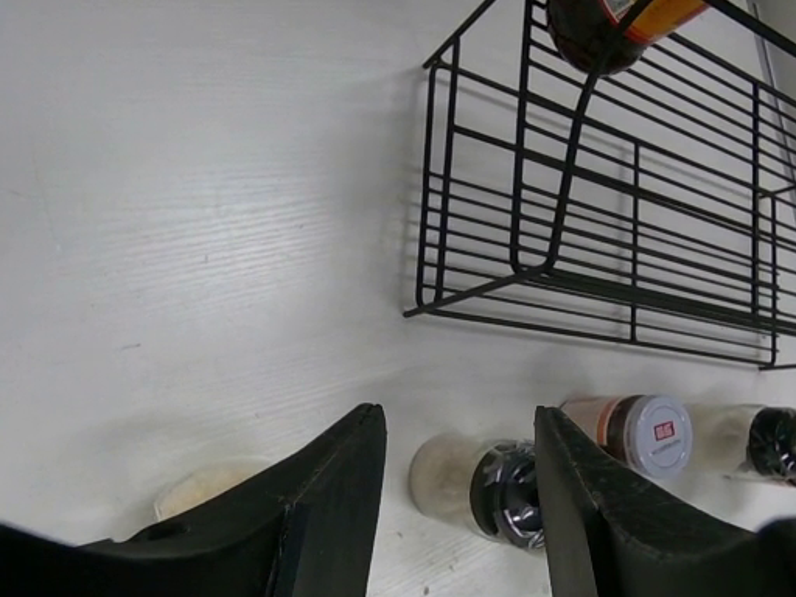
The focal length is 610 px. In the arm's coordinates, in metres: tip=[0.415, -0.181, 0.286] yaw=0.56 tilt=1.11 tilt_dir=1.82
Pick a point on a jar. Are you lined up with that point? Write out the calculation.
Jar: pixel (645, 431)
Where the gripper would land, going straight down: (247, 427)
Gap right in the image ≈ 0.253 m
Gap up in the image ≈ -0.005 m
Image right, in the arm's axes = (cos(yaw), sin(yaw)) = (cos(0.56), sin(0.56)) = (0.847, 0.531)
Image up, in the arm's axes = (-sin(yaw), cos(yaw)) = (-0.531, 0.847)
Move = gap right * image right + gap up * image up = 0.253 * (0.847, 0.531) + (-0.005) * (-0.531, 0.847) = (0.217, 0.130) m
New position = tip + move = (0.415, -0.181) + (0.217, 0.130) = (0.632, -0.051) m
Distance to move = sqrt(0.217^2 + 0.130^2) = 0.253 m
Lined up (within 0.02 m)? 0.253 >= 0.02, so no
